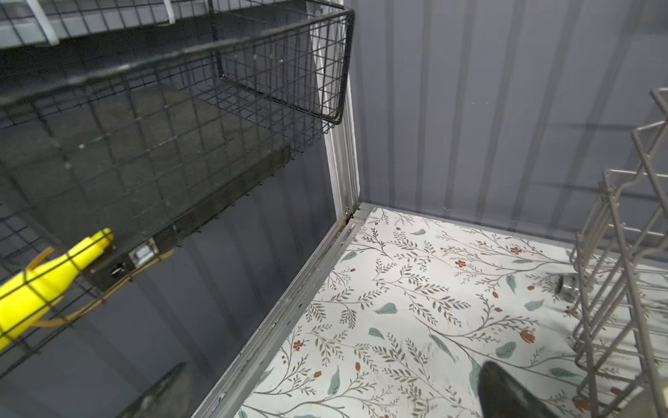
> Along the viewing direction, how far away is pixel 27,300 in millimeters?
103
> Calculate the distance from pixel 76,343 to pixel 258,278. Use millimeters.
228
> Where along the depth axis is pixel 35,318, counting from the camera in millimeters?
105
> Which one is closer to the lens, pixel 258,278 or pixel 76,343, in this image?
pixel 76,343
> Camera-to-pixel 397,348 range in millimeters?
362
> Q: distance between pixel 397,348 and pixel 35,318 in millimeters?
345
